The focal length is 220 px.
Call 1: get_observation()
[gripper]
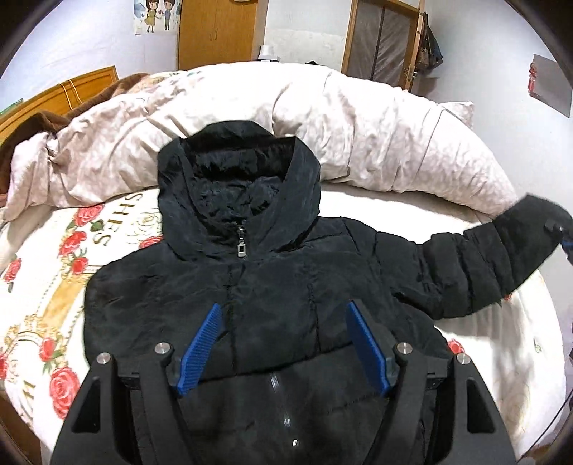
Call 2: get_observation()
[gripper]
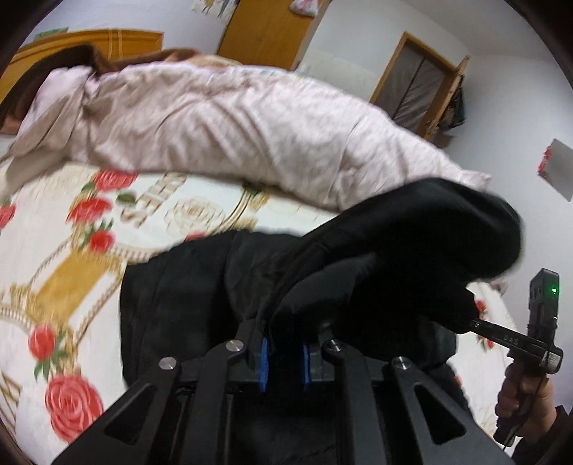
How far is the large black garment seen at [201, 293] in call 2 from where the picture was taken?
19.2cm

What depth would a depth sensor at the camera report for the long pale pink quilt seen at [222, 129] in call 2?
40.4cm

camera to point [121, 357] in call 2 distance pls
14.7cm

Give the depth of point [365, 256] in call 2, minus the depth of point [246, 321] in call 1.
-12.9cm

